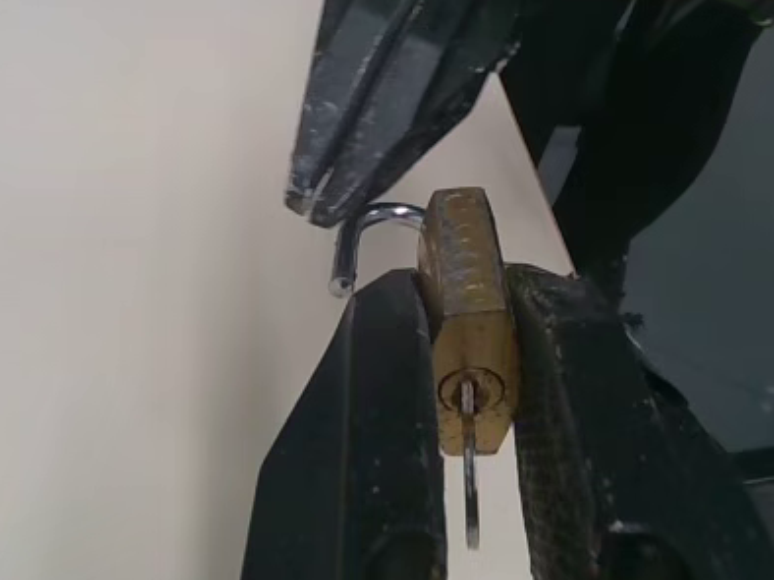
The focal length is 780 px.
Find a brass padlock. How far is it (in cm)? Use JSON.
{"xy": [466, 319], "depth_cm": 8.5}
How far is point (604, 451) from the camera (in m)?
0.06
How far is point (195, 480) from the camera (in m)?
0.23
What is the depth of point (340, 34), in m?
0.12
